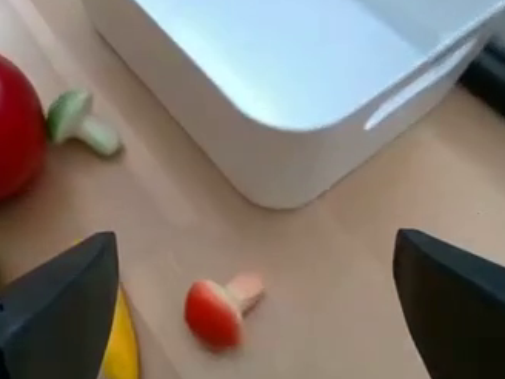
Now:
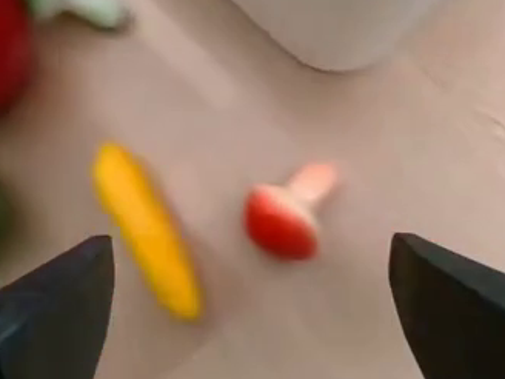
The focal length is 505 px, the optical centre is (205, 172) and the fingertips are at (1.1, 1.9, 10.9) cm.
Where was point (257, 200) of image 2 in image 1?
[198, 291]
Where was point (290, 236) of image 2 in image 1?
[222, 325]
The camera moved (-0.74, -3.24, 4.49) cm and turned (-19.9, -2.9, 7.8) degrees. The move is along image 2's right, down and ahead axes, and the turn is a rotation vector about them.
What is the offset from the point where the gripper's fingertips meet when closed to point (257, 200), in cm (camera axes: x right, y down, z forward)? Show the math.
In image 1: (198, 291)
Lens distortion: small
Without the rotation = (198, 291) rotated by (19.9, 2.9, -7.8) degrees = (228, 112)
Parallax in y = 112 - 200 = -88 px
Pixels from centre = 112 - 172 = -60 px
Depth = (focal length * move down - pixels from centre * move ahead) / parallax = (505 * (-3.24) - (-60) * 4.49) / (-88) = (-1636.2 - (-269.4)) / (-88) = -1366.8 / (-88) = 15.5 cm
Right of the camera = (x - centre x) * depth / focal length = (257 - 205) * 15.5 / 505 = 1.6 cm
Down from the camera = (y - centre y) * depth / focal length = (200 - 172) * 15.5 / 505 = 0.9 cm
From the fingertips = (right, down, depth) - fingertips = (1.6, 0.9, 15.5) - (1.1, 1.9, 10.9) = (0.5, -1.0, 4.6) cm
Is that point where the fingertips would close? no
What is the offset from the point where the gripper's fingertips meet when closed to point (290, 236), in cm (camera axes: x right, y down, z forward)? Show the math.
In image 1: (222, 325)
Lens distortion: small
Without the rotation = (222, 325) rotated by (19.9, 2.9, -7.8) degrees = (255, 141)
Parallax in y = 141 - 236 = -95 px
Pixels from centre = 141 - 172 = -31 px
Depth = (focal length * move down - pixels from centre * move ahead) / parallax = (505 * (-3.24) - (-31) * 4.49) / (-95) = (-1636.2 - (-139.19)) / (-95) = -1497.01 / (-95) = 15.8 cm
Right of the camera = (x - centre x) * depth / focal length = (290 - 205) * 15.8 / 505 = 2.7 cm
Down from the camera = (y - centre y) * depth / focal length = (236 - 172) * 15.8 / 505 = 2.0 cm
From the fingertips = (right, down, depth) - fingertips = (2.7, 2.0, 15.8) - (1.1, 1.9, 10.9) = (1.6, 0.1, 4.9) cm
Is that point where the fingertips would close? no
